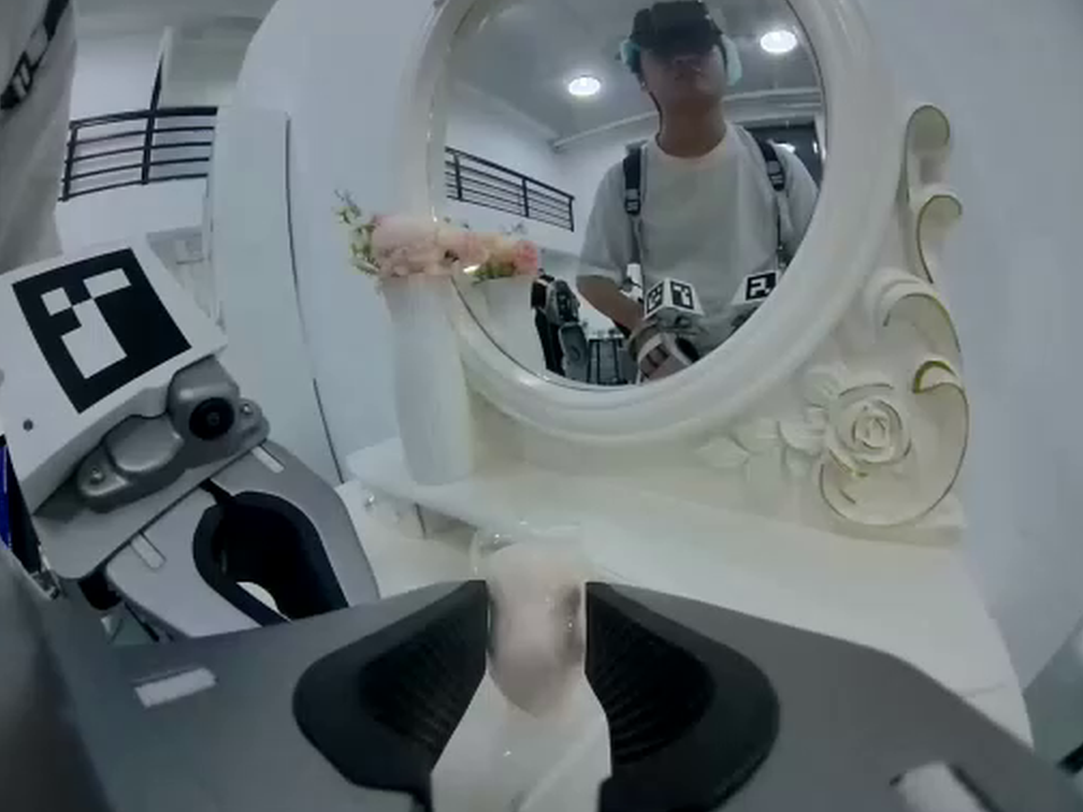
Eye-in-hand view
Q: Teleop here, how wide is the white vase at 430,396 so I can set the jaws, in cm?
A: Roughly 7.7 cm.
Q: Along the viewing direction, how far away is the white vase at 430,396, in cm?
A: Around 35.6 cm.
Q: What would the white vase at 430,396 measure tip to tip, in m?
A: About 0.232 m.
